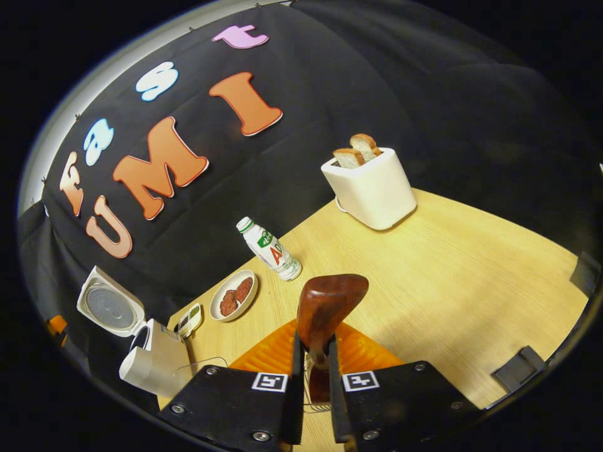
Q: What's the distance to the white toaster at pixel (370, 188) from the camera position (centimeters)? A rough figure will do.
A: Around 35cm.
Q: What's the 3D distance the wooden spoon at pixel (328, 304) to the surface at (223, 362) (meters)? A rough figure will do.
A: Looks like 0.46m.
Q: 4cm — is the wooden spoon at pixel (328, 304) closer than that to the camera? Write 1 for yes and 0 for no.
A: 0
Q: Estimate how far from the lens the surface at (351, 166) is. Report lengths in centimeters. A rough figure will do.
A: The surface at (351, 166) sits about 38cm away.
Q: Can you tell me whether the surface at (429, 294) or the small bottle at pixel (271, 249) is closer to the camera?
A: It's the surface at (429, 294).
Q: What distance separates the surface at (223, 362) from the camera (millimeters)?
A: Maybe 346mm.
